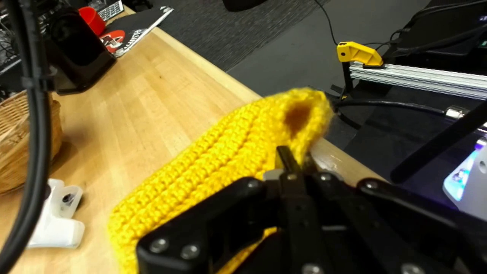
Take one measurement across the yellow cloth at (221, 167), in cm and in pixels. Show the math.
Actual size: about 17.1 cm
Edges: (111, 241), (325, 98)
Size in the image = sqrt((325 - 111)^2 + (241 - 98)^2) = 257 px
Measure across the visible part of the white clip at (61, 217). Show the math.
Actual size: about 6.6 cm
Edges: (53, 247), (72, 185)
Size in the image = sqrt((72 - 53)^2 + (247 - 185)^2) = 65 px
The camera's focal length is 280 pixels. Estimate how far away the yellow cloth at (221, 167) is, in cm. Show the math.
Distance = focal length * actual size / size in the image = 280 * 17.1 / 257 = 18.6 cm
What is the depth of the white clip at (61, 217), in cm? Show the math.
Distance = focal length * actual size / size in the image = 280 * 6.6 / 65 = 28.4 cm
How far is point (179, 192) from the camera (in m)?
0.205
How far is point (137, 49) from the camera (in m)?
0.628
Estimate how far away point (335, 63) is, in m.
1.997
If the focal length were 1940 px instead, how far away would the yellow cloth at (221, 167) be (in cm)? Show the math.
Distance = focal length * actual size / size in the image = 1940 * 17.1 / 257 = 129.1 cm
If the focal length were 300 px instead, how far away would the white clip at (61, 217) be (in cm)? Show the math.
Distance = focal length * actual size / size in the image = 300 * 6.6 / 65 = 30.5 cm
